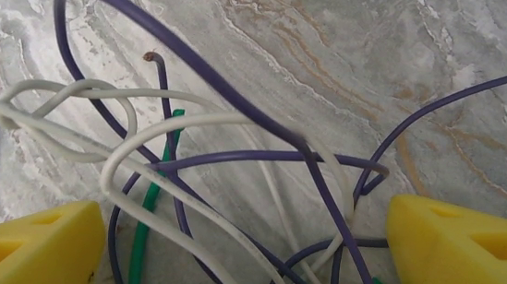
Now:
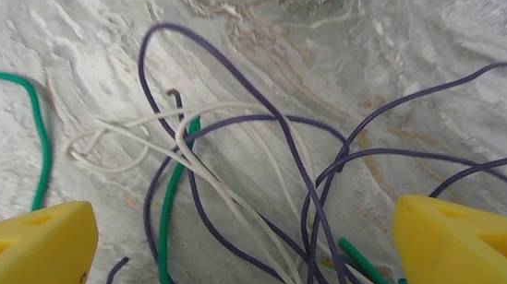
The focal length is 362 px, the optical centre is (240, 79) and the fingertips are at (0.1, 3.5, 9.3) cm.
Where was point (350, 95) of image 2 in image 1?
[382, 82]
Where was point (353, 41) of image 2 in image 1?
[384, 11]
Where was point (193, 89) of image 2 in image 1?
[177, 75]
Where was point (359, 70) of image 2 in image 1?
[394, 49]
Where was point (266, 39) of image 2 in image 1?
[271, 10]
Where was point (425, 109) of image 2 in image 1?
[483, 100]
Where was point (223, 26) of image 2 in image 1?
out of view
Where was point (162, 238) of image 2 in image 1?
[134, 275]
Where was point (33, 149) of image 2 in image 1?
out of view
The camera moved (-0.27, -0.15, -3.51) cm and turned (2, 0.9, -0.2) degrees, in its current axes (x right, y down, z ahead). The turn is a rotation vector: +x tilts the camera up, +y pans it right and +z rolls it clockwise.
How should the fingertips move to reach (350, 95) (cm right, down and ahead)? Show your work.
Match in image 1: (382, 82)
Lens distortion: small
Corrected for the turn = (382, 82) rotated by (-2, -0.9, 0.2) degrees = (376, 95)
Shift in x = 376 - 350 = 26 px
Pixels from centre = 376 - 240 = 136 px
Depth = (focal length * move right - pixels from centre * move ahead) / shift = (362 * (-0.27) - 136 * (-3.51)) / 26 = (-97.74 - (-477.36)) / 26 = 379.62 / 26 = 14.6 cm
Right of the camera = (x - centre x) * depth / focal length = (350 - 240) * 14.6 / 362 = 4.4 cm
Down from the camera = (y - centre y) * depth / focal length = (95 - 79) * 14.6 / 362 = 0.6 cm
Offset = (right, down, depth) - fingertips = (4.4, 0.6, 14.6) - (0.1, 3.5, 9.3) = (4.3, -2.9, 5.3) cm
Between the fingers? no
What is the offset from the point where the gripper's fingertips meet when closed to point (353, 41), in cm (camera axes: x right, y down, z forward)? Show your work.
Match in image 1: (384, 11)
Lens distortion: small
Corrected for the turn = (384, 11) rotated by (-2, -0.9, 0.2) degrees = (377, 25)
Shift in x = 377 - 353 = 24 px
Pixels from centre = 377 - 240 = 137 px
Depth = (focal length * move right - pixels from centre * move ahead) / shift = (362 * (-0.27) - 137 * (-3.51)) / 24 = (-97.74 - (-480.87)) / 24 = 383.13 / 24 = 16.0 cm
Right of the camera = (x - centre x) * depth / focal length = (353 - 240) * 16.0 / 362 = 5.0 cm
Down from the camera = (y - centre y) * depth / focal length = (41 - 79) * 16.0 / 362 = -1.7 cm
Offset = (right, down, depth) - fingertips = (5.0, -1.7, 16.0) - (0.1, 3.5, 9.3) = (4.9, -5.2, 6.7) cm
Between the fingers? no
